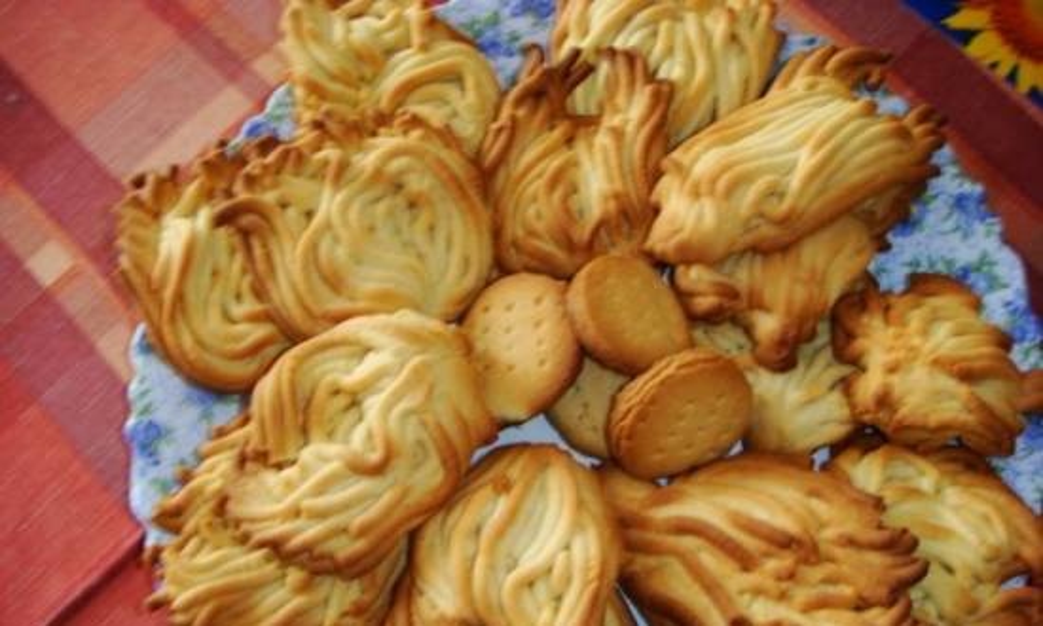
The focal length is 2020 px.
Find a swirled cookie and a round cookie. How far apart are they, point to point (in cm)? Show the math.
Swirled cookie: at (791, 165), depth ≈ 64.0 cm
Round cookie: at (522, 344), depth ≈ 63.2 cm
Offset across the image ≈ 10.2 cm
Depth offset = 64.0 - 63.2 = 0.8 cm
Distance = √(offset across the image² + depth offset²) = √(10.2² + 0.8²) = 10.2 cm
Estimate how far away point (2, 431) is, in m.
0.722
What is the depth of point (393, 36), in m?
0.672
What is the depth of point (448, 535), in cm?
61.4
